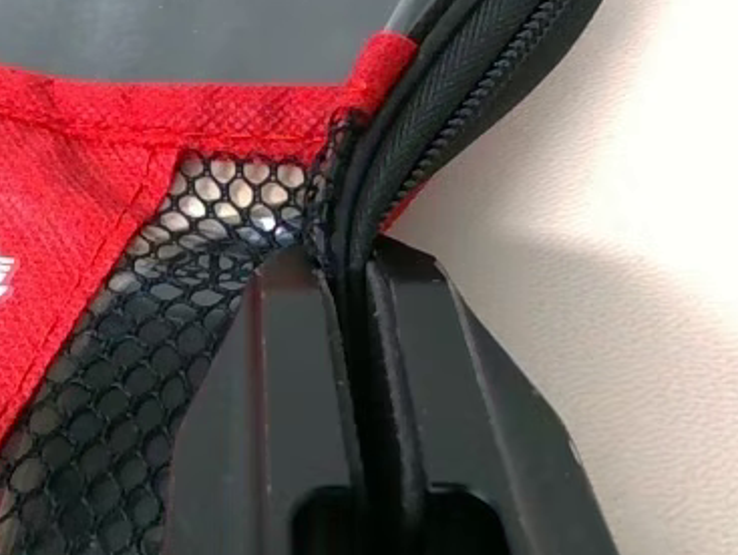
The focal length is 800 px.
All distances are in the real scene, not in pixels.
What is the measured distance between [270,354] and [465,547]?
21mm

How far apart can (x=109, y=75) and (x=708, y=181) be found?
8.9 centimetres

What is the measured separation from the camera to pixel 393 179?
0.087 meters

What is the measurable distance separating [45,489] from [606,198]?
0.272 feet

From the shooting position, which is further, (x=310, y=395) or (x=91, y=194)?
(x=91, y=194)

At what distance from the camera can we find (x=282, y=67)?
4.32 inches

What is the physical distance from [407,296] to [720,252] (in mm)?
55

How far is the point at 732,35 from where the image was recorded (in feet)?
0.394

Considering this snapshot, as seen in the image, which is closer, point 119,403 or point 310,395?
point 310,395

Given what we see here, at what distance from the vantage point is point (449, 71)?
0.289ft

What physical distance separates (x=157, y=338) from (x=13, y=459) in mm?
23

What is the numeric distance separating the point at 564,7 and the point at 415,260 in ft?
0.126

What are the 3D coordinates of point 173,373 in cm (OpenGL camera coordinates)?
(-2.4, -1.2, -9.4)

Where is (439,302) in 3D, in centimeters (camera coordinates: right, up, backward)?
(0.6, -0.2, -7.6)

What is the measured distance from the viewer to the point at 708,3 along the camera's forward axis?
0.122m

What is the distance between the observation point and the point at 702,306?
10.9 centimetres

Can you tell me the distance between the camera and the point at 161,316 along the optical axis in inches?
3.86

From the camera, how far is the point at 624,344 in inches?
4.28

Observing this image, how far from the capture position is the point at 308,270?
0.080 m

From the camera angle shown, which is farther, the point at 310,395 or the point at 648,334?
the point at 648,334

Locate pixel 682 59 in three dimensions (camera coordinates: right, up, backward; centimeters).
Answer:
(4.6, 3.2, -12.0)
